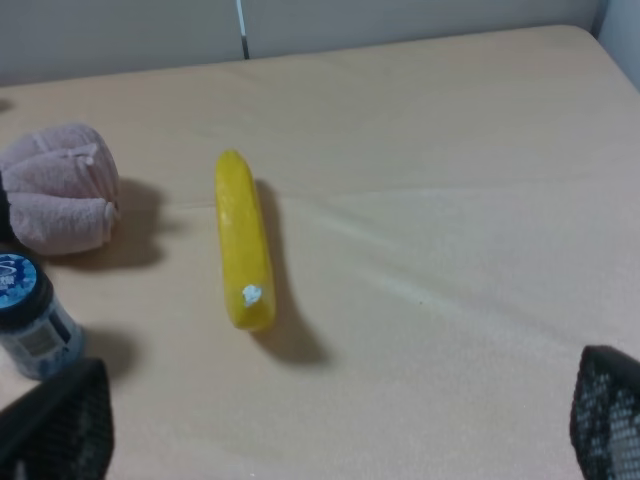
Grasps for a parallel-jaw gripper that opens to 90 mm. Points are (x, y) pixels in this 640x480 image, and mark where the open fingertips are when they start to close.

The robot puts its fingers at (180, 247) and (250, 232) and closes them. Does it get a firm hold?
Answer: No

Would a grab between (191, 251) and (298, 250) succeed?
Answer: Yes

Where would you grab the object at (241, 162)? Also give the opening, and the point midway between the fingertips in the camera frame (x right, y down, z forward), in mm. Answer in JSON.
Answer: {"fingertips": [[210, 258], [281, 246]], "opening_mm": 56, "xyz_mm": [-57, 6, 473]}

